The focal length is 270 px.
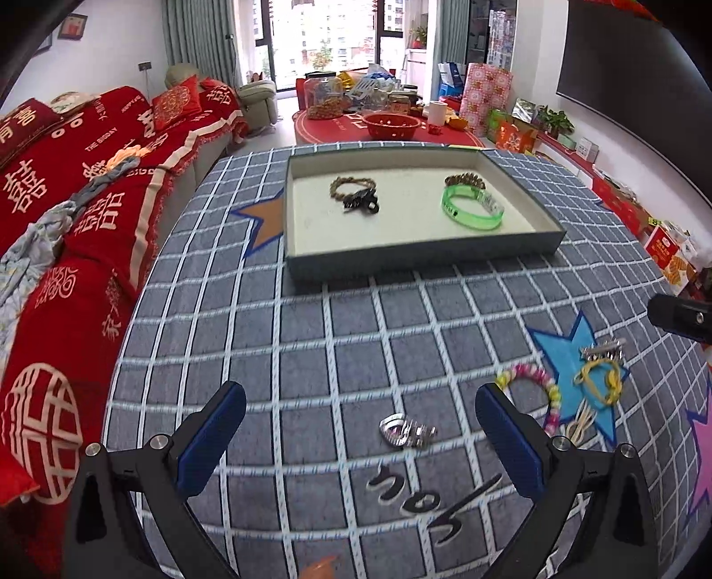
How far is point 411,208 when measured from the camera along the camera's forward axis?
0.291m

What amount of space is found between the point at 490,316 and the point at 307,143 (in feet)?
2.706

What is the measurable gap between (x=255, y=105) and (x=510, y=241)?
8.001ft

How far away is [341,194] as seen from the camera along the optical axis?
0.296m

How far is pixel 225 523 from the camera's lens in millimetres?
114

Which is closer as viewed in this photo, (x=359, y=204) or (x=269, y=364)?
(x=269, y=364)

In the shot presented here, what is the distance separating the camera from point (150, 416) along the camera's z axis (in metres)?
0.153

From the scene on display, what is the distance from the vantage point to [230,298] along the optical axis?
0.220 metres

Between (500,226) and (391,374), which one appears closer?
(391,374)

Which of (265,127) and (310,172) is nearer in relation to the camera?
(310,172)

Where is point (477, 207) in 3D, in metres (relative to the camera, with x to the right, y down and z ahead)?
(0.145, -0.119, 0.300)

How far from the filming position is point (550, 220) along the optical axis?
9.98 inches

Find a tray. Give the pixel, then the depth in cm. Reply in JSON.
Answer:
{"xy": [418, 261], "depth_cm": 22.7}

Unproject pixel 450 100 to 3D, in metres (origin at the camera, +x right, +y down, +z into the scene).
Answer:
(0.888, -1.980, 2.020)

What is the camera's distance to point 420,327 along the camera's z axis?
0.201 m

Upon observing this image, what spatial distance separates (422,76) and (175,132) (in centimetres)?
329.0

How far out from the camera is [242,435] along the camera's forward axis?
0.498 ft

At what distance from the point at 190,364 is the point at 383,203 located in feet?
0.839
